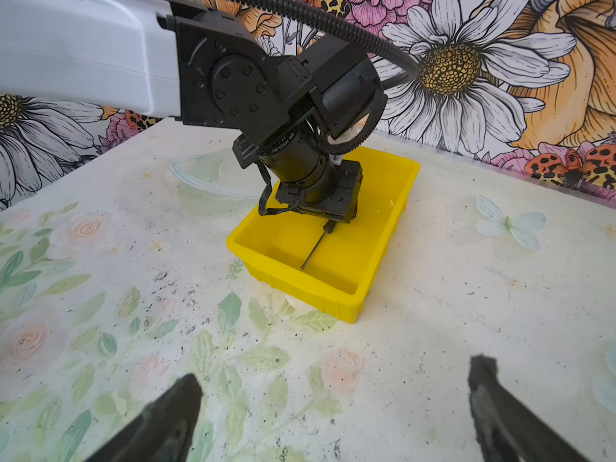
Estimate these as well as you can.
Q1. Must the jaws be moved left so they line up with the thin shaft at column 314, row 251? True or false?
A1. True.

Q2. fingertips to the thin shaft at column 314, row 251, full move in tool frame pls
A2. Left by 0.026 meters, then down by 0.120 meters, then forward by 0.285 meters.

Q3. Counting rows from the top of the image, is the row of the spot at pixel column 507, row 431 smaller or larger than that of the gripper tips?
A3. Larger.

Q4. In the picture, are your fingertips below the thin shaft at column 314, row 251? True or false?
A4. True.

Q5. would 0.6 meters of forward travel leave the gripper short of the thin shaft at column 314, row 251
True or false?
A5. False.

